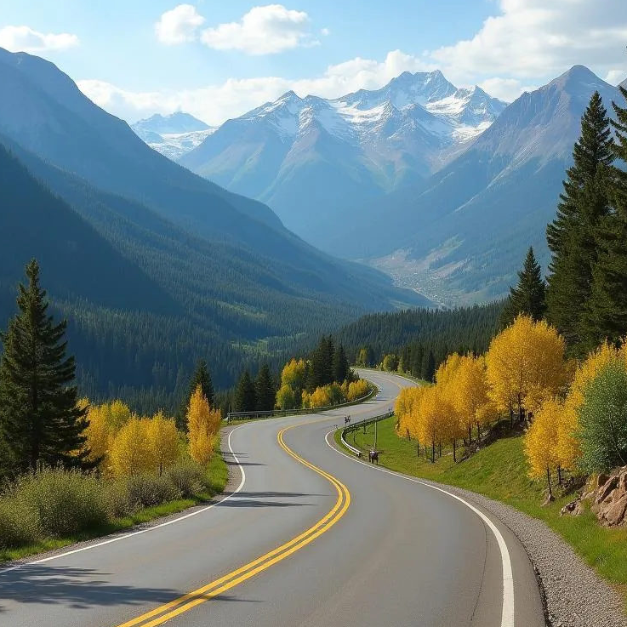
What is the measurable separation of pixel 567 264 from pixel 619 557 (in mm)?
35927

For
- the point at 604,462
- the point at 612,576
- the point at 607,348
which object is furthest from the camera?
the point at 607,348

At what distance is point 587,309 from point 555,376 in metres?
6.34

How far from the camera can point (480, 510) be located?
2342 cm

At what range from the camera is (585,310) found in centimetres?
4088

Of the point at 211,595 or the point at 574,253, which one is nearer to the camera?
the point at 211,595

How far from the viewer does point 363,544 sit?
14599 mm

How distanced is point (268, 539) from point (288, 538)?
2.11 feet

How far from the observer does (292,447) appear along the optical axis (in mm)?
60095

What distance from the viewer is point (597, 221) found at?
39.6m

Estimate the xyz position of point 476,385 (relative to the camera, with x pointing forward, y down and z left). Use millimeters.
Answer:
(55716, 6353, -14289)

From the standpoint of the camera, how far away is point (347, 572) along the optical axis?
11.3m

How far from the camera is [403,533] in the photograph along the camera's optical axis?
1667 cm

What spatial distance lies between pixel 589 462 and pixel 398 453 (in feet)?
174

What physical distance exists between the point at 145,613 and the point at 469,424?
51403 millimetres

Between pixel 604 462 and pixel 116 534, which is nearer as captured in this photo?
pixel 116 534

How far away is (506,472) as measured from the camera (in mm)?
39830

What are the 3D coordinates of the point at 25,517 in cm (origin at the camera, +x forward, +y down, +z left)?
(1399, 449, 632)

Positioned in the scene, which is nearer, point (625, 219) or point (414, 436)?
point (625, 219)

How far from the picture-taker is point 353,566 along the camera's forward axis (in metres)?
11.9

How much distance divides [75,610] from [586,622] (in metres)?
6.94

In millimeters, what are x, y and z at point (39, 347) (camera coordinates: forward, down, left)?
(35186, 1893, 15078)

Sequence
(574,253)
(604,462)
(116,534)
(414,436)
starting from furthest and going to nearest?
(414,436) > (574,253) > (604,462) > (116,534)
